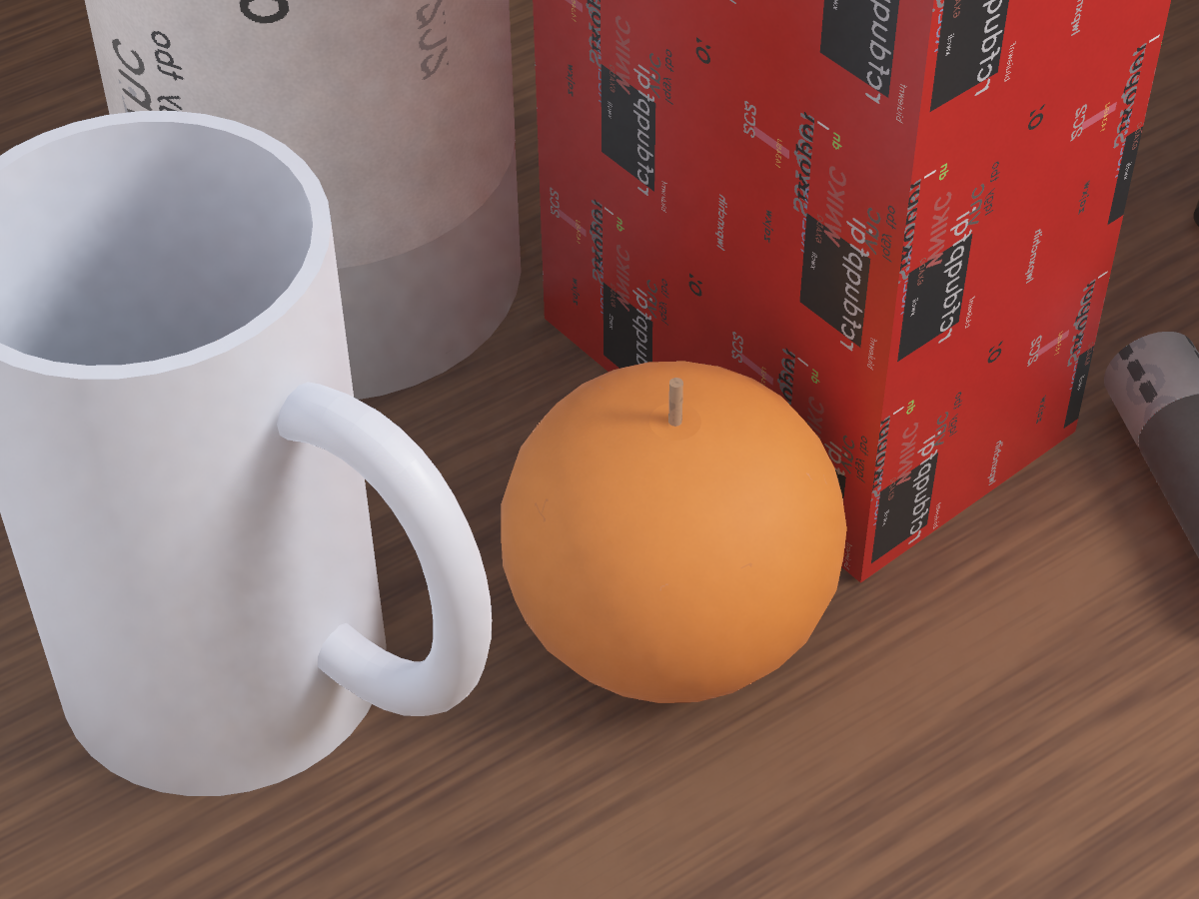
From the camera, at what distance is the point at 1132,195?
0.537m

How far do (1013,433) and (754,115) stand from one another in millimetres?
102

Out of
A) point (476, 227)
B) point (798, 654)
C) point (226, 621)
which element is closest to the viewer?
point (226, 621)

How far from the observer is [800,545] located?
400 millimetres

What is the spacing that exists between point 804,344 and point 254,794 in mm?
137

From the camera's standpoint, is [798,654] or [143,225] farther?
[798,654]

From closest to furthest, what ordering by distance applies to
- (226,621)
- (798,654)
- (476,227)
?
1. (226,621)
2. (798,654)
3. (476,227)

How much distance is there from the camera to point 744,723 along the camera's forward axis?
43.0cm

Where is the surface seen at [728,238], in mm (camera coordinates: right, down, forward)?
(25, -41, 428)

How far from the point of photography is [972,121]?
376 mm

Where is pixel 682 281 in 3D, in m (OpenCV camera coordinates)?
(0.017, -0.035, 0.450)

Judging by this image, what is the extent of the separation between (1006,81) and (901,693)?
0.127 meters

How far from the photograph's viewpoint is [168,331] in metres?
0.415

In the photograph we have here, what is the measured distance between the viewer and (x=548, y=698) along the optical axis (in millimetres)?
435

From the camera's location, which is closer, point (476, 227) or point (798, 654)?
point (798, 654)

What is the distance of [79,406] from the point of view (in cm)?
34.1

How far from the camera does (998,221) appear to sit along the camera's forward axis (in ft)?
1.321

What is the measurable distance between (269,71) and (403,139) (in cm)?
3.3

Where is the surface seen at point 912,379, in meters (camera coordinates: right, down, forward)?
(0.060, -0.013, 0.416)

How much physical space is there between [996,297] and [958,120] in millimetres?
56

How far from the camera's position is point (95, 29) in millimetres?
445

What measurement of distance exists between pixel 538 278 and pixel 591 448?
0.124m

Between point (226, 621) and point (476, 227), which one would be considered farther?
point (476, 227)
